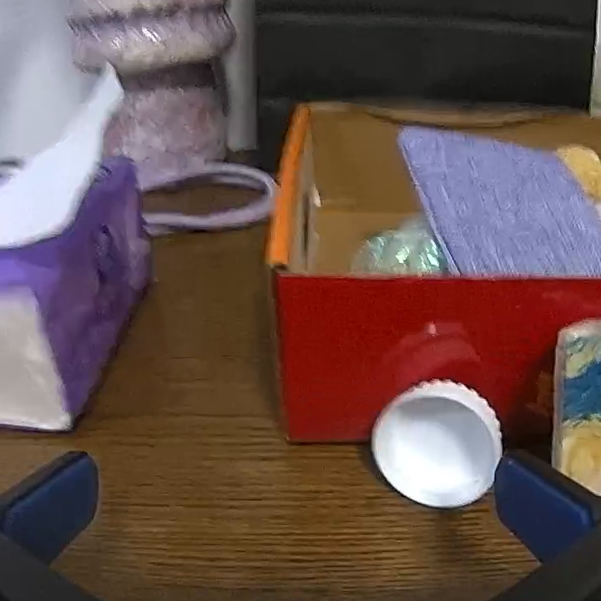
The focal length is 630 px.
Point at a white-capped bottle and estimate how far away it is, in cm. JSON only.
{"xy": [436, 424], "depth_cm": 19.9}
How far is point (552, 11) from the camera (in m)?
0.394
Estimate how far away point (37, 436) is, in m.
0.233
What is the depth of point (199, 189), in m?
0.460
